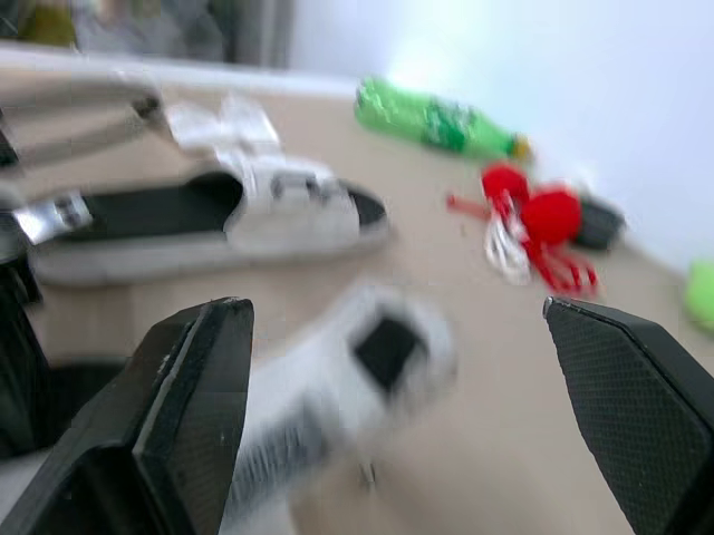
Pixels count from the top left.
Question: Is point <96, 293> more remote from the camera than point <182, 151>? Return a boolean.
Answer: false

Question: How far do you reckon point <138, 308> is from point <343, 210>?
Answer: It's about 0.164 metres.

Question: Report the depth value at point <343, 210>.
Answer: Point <343, 210> sits about 0.346 metres away.

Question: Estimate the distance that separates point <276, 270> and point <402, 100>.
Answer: It comes to 0.430 metres.

